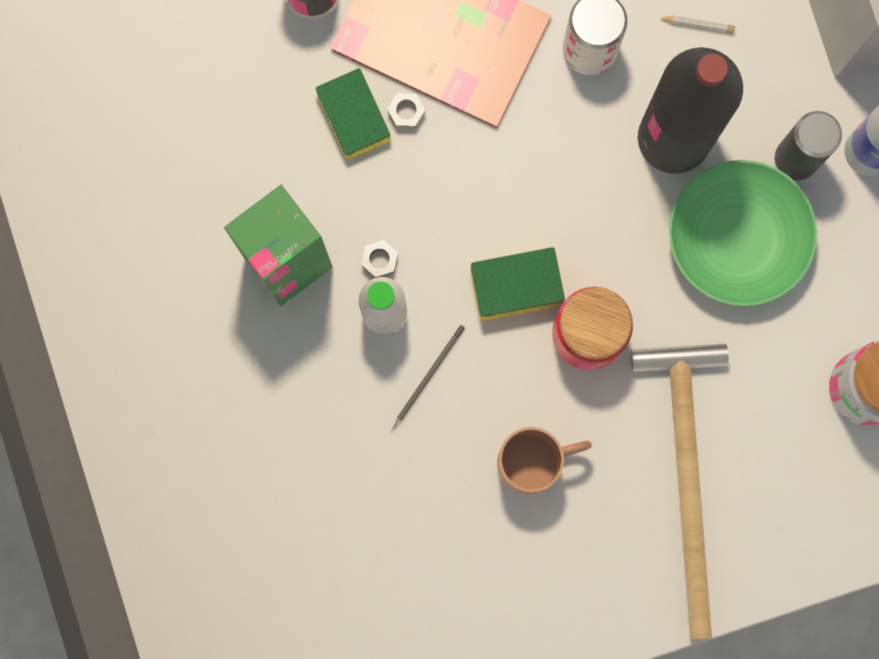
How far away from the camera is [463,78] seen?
2184 mm

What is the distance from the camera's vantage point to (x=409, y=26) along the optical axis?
2.19m

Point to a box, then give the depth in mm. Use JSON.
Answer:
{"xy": [280, 244], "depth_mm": 1957}

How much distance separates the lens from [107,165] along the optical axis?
218.3 cm

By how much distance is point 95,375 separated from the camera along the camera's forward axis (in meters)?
2.15

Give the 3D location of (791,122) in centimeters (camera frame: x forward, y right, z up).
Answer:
(218.9, 41.7, 24.5)

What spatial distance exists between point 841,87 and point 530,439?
0.56 metres

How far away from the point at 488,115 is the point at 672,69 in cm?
30.1

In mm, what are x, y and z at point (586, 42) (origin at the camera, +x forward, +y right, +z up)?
(2076, 165, 323)

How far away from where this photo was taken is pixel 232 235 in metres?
1.96

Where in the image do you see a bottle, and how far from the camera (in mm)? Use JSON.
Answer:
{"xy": [383, 305], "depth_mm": 2014}

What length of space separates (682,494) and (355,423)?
15.16 inches

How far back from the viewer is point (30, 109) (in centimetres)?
219.2

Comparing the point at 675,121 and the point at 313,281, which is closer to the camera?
the point at 675,121

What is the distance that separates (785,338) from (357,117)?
1.843ft

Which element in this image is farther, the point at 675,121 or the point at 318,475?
the point at 318,475

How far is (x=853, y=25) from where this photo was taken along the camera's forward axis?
2061 millimetres

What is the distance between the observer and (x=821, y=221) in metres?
2.17
